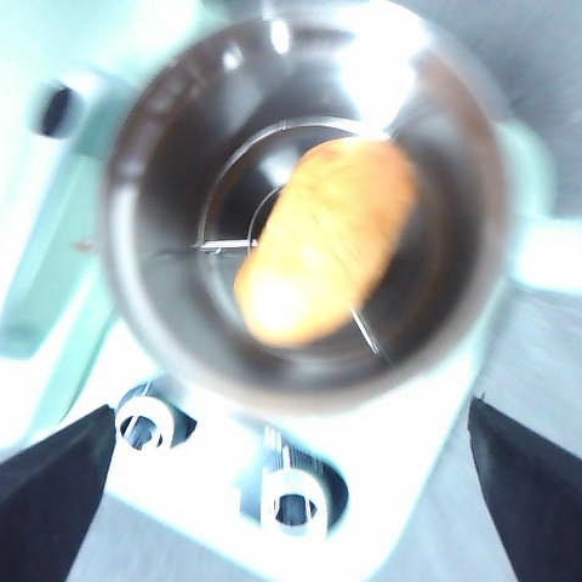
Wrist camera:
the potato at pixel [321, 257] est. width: 5 cm
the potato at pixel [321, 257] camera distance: 20 cm
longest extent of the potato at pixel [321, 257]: 9 cm
